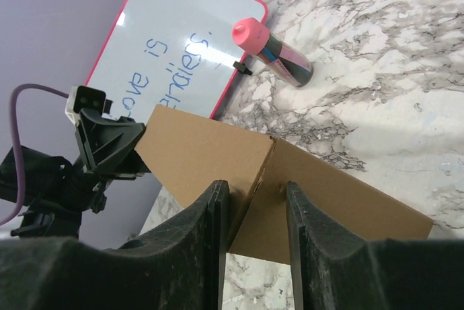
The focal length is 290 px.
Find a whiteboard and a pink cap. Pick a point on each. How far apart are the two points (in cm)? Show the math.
Whiteboard: pixel (169, 54), depth ≈ 62.5 cm
Pink cap: pixel (250, 33), depth ≈ 37.7 cm
Gap across the image ≈ 19.8 cm
Depth gap = 62.5 − 37.7 = 24.8 cm
Straight-line distance = √(gap across the image² + depth gap²) = √(19.8² + 24.8²) = 31.7 cm
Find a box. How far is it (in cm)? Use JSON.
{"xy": [197, 151], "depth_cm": 20.1}
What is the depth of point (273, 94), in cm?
51.4
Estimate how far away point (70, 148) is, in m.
0.676
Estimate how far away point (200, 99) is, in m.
0.620
